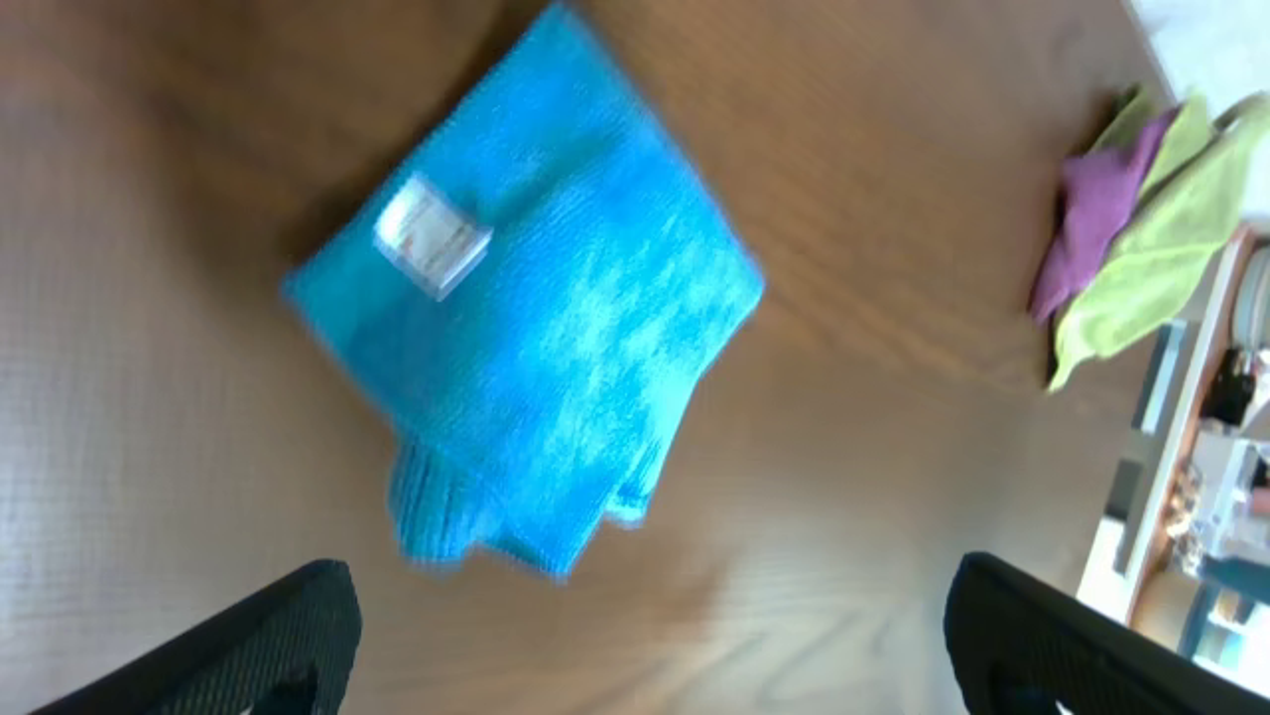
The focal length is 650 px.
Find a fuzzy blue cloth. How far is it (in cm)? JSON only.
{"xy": [530, 376], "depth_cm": 19.0}
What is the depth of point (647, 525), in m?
0.308
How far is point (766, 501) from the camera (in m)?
0.363
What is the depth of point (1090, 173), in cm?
51.3
